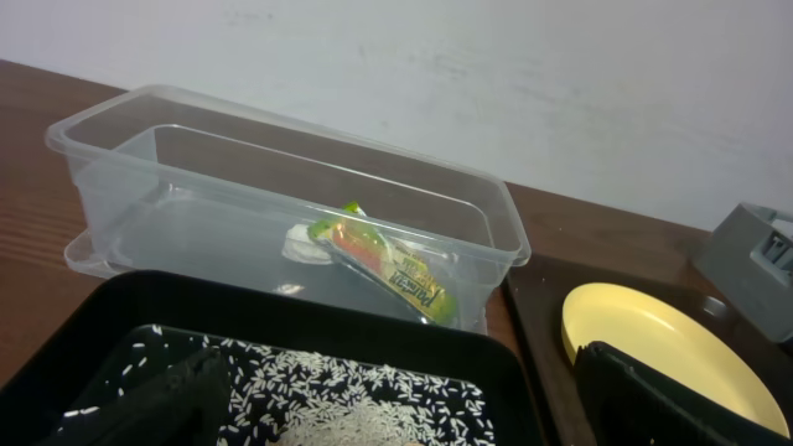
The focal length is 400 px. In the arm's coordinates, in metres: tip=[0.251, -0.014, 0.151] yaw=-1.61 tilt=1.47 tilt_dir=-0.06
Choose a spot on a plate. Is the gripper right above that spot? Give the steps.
Plate: at (612, 315)
Spot straight below the gripper: below the picture
Gap right in the picture ≈ 0.267 m
Gap up in the picture ≈ 0.233 m
Picture right, in the arm's axes = (cos(yaw), sin(yaw)) = (cos(-1.61), sin(-1.61)) = (-0.039, -0.999)
Picture up, in the arm's axes = (-sin(yaw), cos(yaw)) = (0.999, -0.039)
Move = gap right × picture right + gap up × picture up = 0.267 × (-0.039, -0.999) + 0.233 × (0.999, -0.039) = (0.222, -0.276) m
Goal = tip + move = (0.251, -0.014) + (0.222, -0.276) = (0.473, -0.290) m
Distance to move = √(0.222² + (-0.276)²) = 0.354 m
Lined up (within 0.02 m)? 0.354 ≥ 0.02, so no
